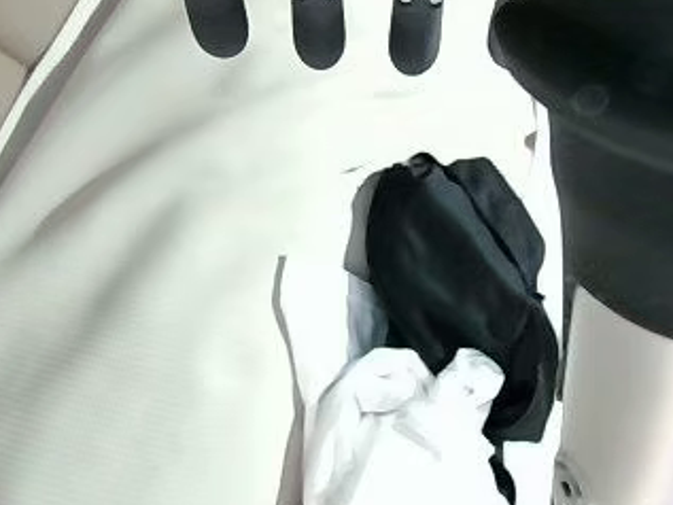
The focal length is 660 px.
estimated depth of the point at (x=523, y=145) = 0.727 meters
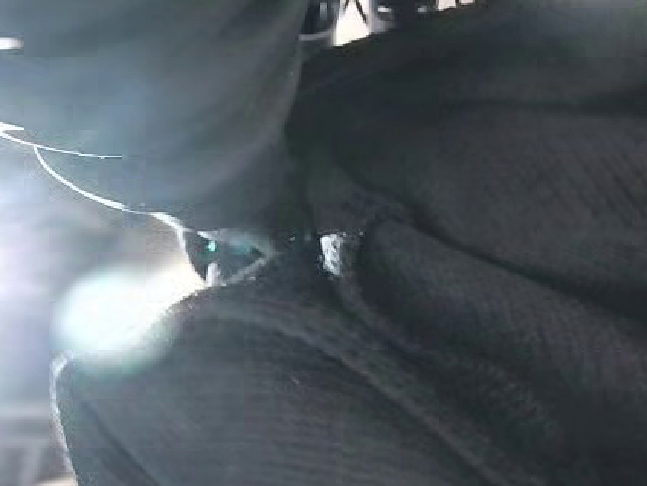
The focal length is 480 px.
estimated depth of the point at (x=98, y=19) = 0.042 meters
